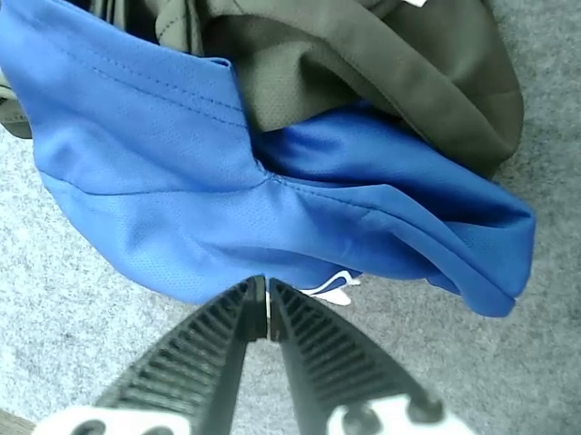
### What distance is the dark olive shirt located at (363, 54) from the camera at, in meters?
I'd estimate 0.143 m.

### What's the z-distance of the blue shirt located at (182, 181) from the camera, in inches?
Depth: 6.4 in.

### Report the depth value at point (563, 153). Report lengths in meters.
Roughly 0.222 m from the viewpoint.

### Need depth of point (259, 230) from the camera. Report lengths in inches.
Close to 6.1 in.

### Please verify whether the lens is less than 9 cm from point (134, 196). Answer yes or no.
no

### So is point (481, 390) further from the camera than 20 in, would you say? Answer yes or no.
no

